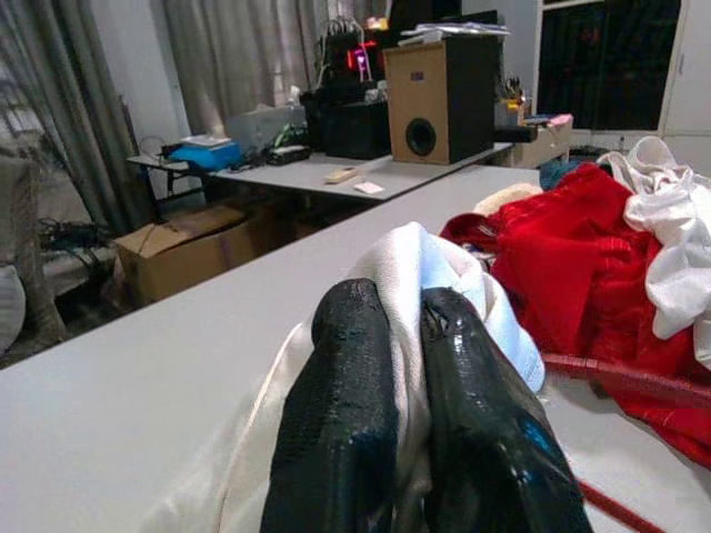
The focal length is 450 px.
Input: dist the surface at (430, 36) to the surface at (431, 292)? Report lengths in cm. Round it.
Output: Roughly 135 centimeters.
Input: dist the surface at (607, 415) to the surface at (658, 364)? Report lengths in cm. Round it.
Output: Roughly 7 centimeters.
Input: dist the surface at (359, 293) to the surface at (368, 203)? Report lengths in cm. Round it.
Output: Roughly 107 centimeters.
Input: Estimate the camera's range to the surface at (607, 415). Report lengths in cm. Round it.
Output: It's about 41 centimeters away.
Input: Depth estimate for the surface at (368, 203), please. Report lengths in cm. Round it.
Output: Approximately 114 centimeters.
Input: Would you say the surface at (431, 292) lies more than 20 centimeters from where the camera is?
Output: No
